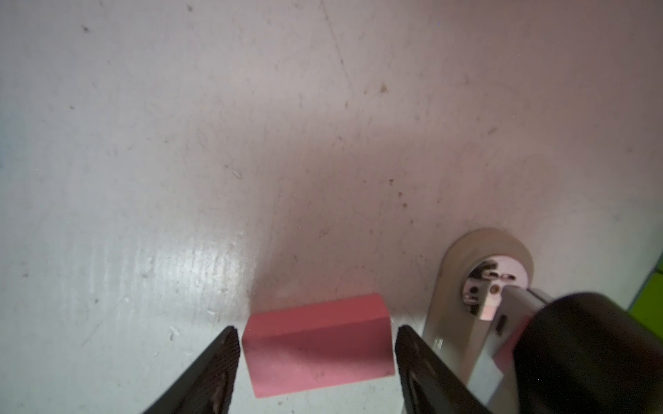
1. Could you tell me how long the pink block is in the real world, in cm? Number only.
6.0
